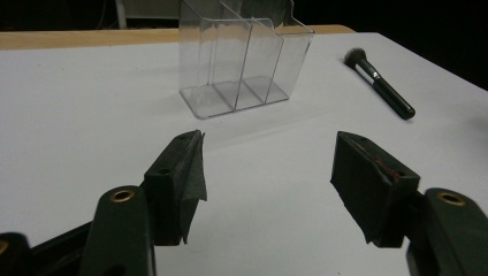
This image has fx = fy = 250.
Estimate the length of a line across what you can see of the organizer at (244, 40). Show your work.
Real size ≈ 13.1 cm
Edge pixels: (180, 59), (303, 59)
Size in pixels = 303 - 180 = 123 px
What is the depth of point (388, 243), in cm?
7.3
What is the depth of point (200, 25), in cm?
19.6
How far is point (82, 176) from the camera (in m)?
0.183
